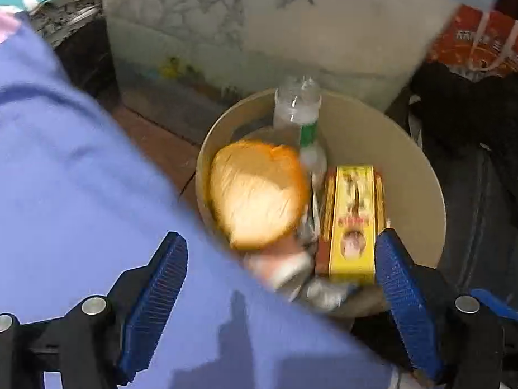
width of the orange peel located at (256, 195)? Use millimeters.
about 77 millimeters
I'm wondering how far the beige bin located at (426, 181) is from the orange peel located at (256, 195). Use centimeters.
about 17 centimeters
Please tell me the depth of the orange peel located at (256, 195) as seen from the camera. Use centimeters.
about 25 centimeters
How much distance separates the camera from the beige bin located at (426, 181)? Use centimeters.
about 31 centimeters
